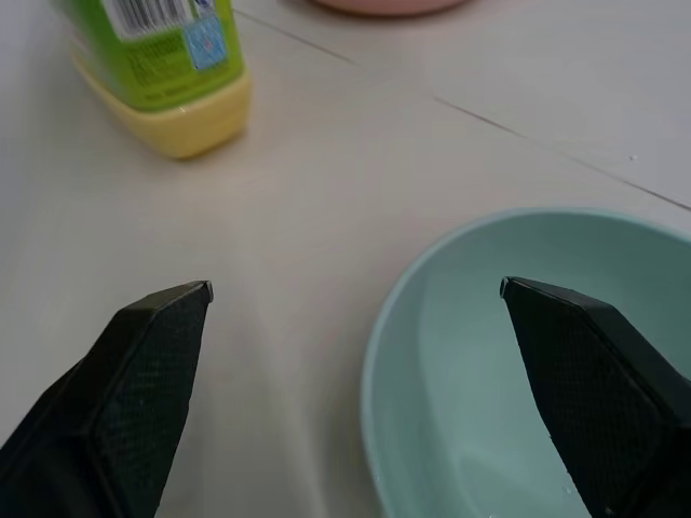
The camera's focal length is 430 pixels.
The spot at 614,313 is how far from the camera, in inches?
about 2.9 in

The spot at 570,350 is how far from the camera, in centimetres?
about 7.5 cm

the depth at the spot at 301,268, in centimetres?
about 17.3 cm

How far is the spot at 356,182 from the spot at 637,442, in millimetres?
about 156 mm

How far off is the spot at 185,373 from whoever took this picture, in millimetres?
about 84 mm

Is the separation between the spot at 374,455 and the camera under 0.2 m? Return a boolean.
true

